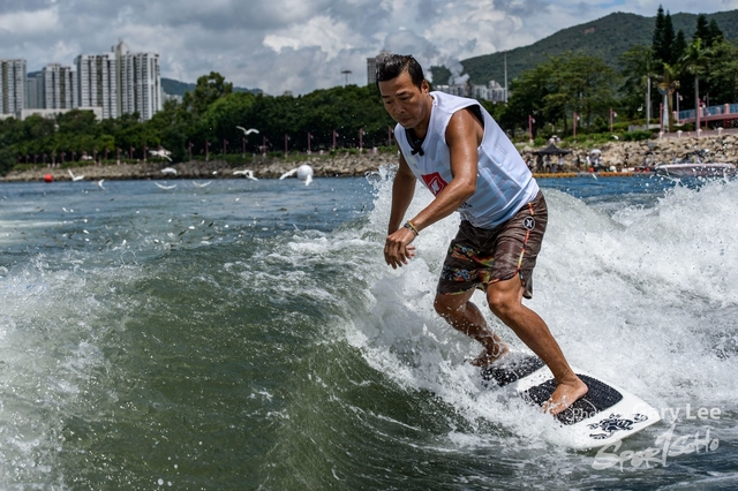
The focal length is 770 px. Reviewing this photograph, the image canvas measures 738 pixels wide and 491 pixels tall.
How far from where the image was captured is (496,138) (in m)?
4.44

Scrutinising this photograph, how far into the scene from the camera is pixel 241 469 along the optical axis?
3.39 meters

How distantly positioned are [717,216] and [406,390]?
781 centimetres

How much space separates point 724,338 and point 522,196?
9.72 feet

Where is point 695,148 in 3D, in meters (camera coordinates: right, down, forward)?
(26.95, -8.03, 63.66)

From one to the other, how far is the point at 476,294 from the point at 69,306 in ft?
11.2

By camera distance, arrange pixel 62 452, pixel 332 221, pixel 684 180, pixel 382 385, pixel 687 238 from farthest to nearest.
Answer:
pixel 684 180 > pixel 332 221 > pixel 687 238 > pixel 382 385 > pixel 62 452

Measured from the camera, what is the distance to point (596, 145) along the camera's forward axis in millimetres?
73000

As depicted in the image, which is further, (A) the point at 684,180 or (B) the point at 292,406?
(A) the point at 684,180

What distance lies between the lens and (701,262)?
31.2 feet

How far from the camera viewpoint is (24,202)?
37.3 metres

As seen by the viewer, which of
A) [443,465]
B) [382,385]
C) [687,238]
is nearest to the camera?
[443,465]

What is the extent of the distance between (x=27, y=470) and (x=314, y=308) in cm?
300

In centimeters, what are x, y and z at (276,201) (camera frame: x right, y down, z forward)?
(-332, -159, 2758)

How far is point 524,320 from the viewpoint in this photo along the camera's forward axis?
444cm

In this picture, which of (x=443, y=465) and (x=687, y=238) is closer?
(x=443, y=465)

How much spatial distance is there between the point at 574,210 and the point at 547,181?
111 feet

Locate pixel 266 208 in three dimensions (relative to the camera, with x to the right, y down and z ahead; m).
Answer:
(-3.01, -1.11, 22.78)

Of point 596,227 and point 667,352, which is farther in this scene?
point 596,227

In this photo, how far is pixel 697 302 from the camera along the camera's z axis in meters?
8.12

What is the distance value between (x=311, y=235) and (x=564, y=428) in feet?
24.7

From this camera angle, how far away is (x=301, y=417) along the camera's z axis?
13.2 feet

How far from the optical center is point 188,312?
5344 mm
